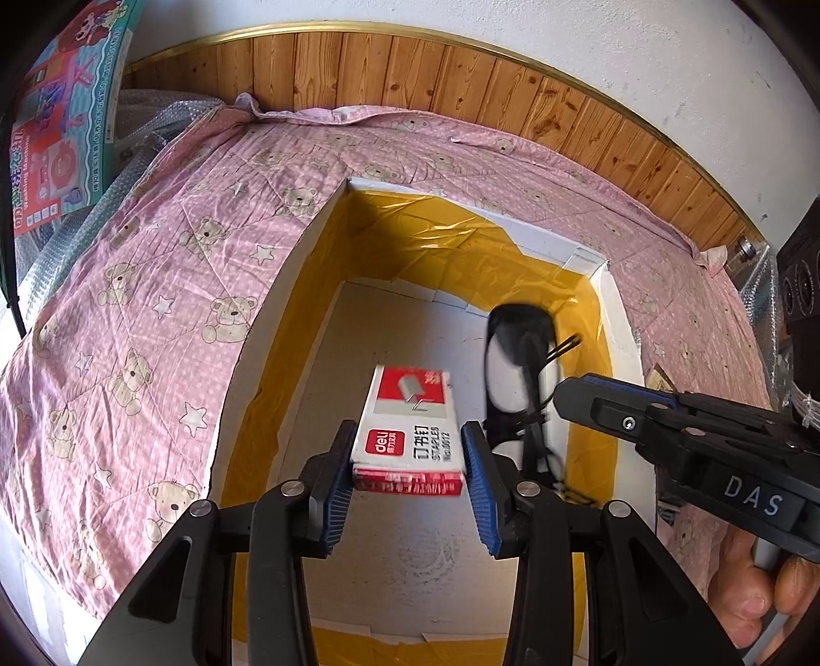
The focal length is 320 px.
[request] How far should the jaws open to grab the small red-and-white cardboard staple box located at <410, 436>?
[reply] About 1.4 inches, judging by the image.
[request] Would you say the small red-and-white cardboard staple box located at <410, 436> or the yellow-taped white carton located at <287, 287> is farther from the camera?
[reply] Looks like the yellow-taped white carton.
